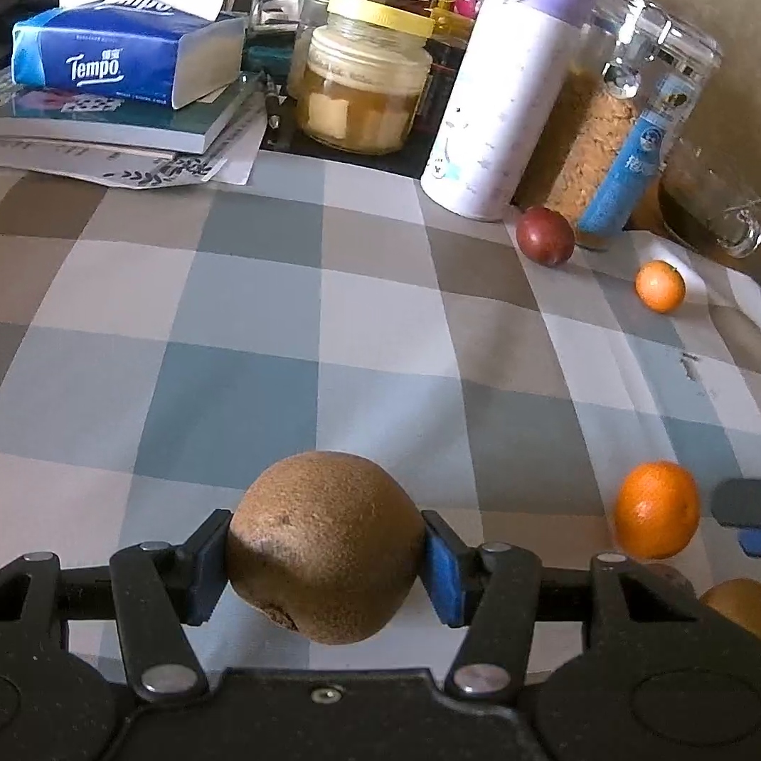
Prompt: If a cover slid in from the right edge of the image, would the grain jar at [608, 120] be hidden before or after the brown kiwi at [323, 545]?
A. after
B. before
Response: B.

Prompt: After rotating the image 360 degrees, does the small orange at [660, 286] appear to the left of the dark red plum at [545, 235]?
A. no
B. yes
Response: A.

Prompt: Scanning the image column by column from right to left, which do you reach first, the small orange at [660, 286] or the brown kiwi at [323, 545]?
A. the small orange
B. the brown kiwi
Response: A.

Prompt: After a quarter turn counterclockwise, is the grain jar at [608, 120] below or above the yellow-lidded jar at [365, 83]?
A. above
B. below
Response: A.

